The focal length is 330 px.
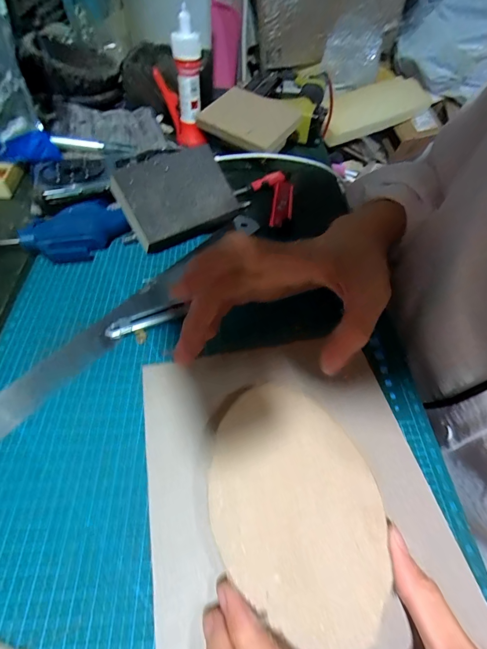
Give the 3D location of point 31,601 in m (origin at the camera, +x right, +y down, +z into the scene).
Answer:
(-0.101, 0.132, 0.157)

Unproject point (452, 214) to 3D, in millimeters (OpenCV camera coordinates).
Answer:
(151, -80, 239)

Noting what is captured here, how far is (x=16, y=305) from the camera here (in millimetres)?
258

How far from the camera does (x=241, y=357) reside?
0.792 feet

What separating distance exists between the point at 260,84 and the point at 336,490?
0.59 metres

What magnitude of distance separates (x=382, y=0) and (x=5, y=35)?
4.647 ft

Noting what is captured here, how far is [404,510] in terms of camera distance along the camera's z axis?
189mm

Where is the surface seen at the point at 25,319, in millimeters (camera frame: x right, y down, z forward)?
(-164, -4, 250)

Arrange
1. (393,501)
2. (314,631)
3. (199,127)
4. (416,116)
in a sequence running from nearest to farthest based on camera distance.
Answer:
(314,631)
(393,501)
(199,127)
(416,116)

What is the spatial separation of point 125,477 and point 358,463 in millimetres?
136

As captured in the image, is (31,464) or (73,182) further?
(73,182)

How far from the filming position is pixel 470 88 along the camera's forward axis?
3.678ft

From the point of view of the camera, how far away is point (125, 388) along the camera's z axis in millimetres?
223

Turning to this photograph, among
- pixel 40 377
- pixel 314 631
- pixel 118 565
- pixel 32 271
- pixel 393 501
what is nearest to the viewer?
pixel 314 631

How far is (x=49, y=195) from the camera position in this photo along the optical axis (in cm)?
29.6

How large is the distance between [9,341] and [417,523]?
0.29 metres

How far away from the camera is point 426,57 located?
113.9cm

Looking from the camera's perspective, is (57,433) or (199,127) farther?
(199,127)

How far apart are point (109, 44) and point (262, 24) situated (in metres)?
0.55

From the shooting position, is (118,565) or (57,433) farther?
(57,433)

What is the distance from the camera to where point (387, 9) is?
1.16 meters

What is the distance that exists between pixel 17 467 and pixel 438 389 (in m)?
0.28

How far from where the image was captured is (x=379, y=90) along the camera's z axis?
1133mm
